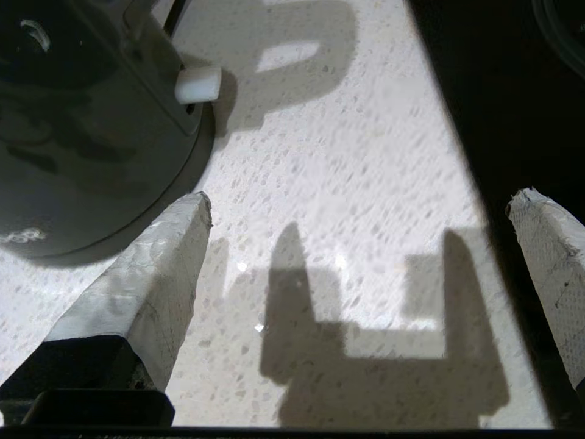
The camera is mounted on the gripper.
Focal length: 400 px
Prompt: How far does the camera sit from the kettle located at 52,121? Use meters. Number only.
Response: 0.137

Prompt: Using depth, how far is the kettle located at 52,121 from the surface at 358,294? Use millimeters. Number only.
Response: 126

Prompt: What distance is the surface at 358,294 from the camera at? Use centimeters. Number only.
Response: 16.1

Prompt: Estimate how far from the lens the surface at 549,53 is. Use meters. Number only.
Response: 0.185

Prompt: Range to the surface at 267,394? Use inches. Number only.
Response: 6.0

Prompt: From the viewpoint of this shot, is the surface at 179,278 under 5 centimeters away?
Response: No

